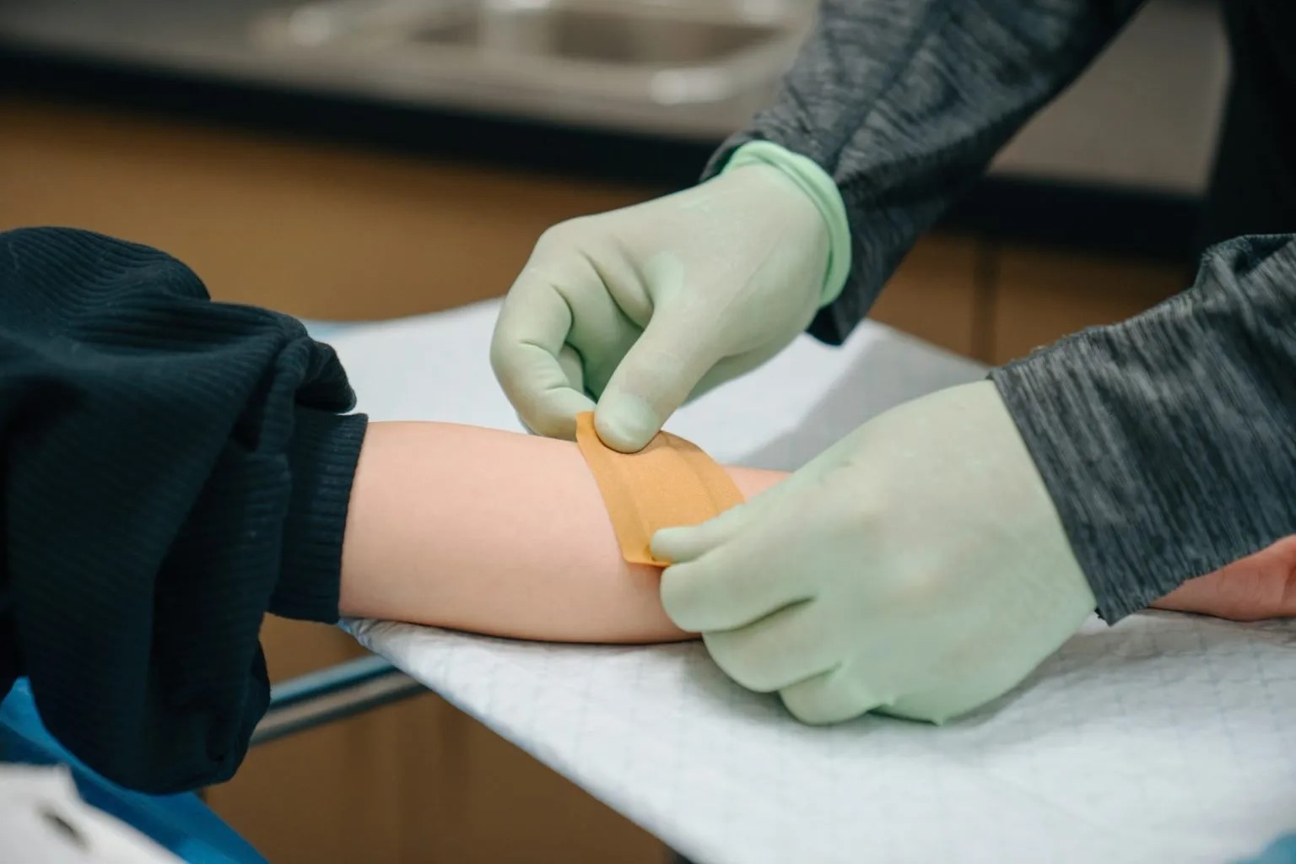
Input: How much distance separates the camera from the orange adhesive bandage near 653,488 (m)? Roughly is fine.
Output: That's 0.60 metres.
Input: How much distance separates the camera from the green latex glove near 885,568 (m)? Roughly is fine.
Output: That's 0.55 metres.
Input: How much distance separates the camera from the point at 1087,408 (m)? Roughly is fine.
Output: That's 0.54 metres.
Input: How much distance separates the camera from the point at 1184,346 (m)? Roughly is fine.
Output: That's 0.54 metres.
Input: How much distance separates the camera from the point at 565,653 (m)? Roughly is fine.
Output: That's 0.58 metres.
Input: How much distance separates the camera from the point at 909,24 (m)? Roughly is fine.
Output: That's 0.72 metres.
